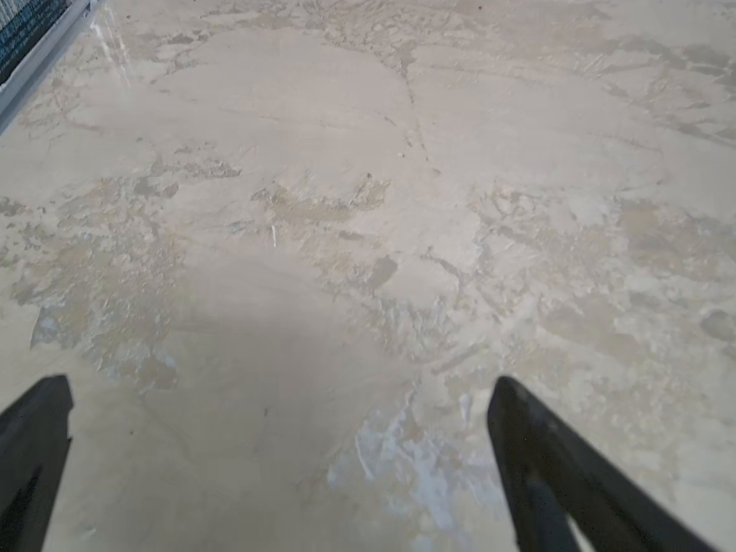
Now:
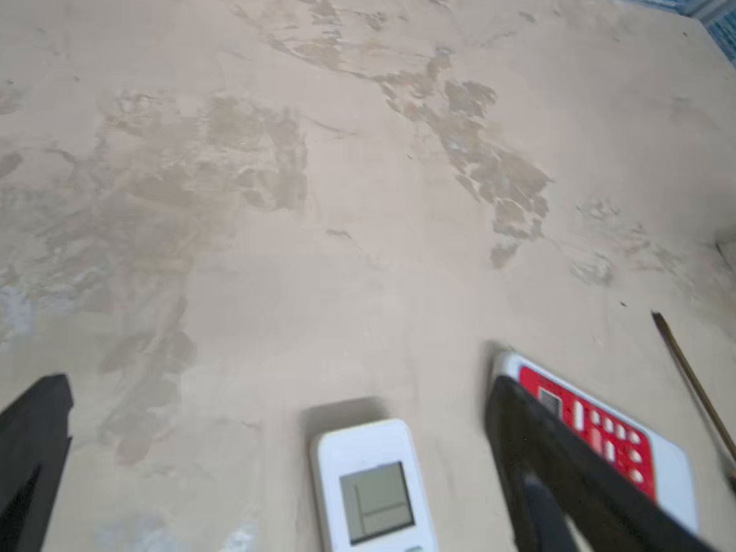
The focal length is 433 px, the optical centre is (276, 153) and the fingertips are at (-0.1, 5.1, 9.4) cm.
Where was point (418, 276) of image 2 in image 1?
out of view
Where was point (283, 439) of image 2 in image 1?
out of view
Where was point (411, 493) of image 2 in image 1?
out of view
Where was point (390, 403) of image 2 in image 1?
out of view
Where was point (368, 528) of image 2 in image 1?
out of view
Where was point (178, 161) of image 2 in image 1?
[597, 287]
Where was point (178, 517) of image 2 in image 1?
out of view
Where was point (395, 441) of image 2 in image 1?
out of view
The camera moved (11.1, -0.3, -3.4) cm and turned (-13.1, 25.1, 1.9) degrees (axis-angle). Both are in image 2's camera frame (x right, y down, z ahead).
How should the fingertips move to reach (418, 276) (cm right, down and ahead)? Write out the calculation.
Match in image 1: out of view, so can't triangulate
Depth by eye ≈ 29.3 cm
Right of the camera ≈ 9.7 cm
Down from the camera ≈ 7.8 cm
From the fingertips = (right, down, depth) - fingertips = (9.7, 7.8, 29.3) - (-0.1, 5.1, 9.4) = (9.8, 2.7, 19.9) cm
Between the fingers? no
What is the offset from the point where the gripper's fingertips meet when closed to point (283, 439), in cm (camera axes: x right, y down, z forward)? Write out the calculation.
Match in image 1: out of view, so can't triangulate
Depth by eye ≈ 22.5 cm
Right of the camera ≈ 0.4 cm
Down from the camera ≈ 14.0 cm
From the fingertips = (right, down, depth) - fingertips = (0.4, 14.0, 22.5) - (-0.1, 5.1, 9.4) = (0.5, 8.9, 13.1) cm
Between the fingers? no
